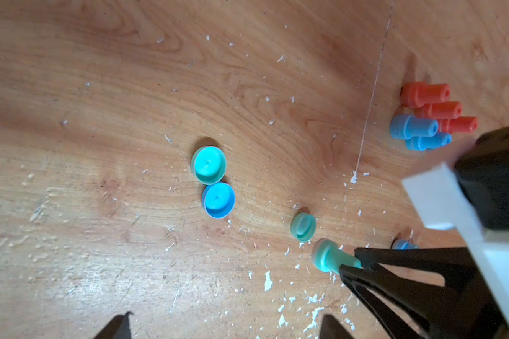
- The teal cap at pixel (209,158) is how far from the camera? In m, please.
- approx. 0.191 meters
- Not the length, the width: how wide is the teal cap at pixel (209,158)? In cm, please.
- approx. 2.7 centimeters
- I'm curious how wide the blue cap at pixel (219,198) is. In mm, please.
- approx. 27 millimeters
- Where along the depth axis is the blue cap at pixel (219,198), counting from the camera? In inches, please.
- approx. 8.0 inches
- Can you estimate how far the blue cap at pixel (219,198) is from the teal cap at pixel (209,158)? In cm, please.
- approx. 3.1 centimeters
